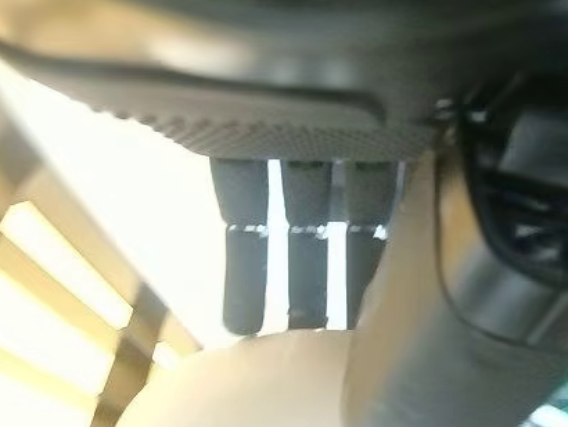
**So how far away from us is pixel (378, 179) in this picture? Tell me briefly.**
Estimated at 11.1 centimeters.

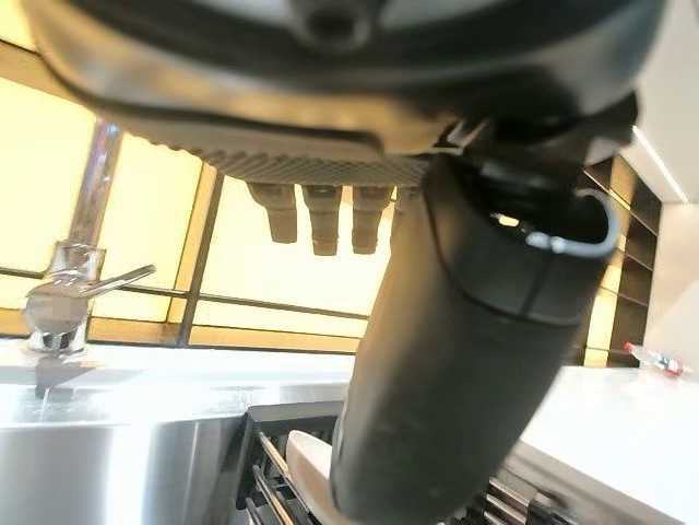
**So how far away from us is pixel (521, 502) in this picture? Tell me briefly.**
Estimated at 33.4 centimeters.

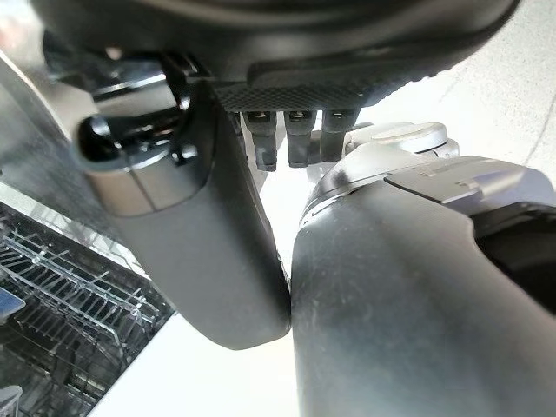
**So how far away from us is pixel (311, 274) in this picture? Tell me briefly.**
Estimated at 7.6 centimeters.

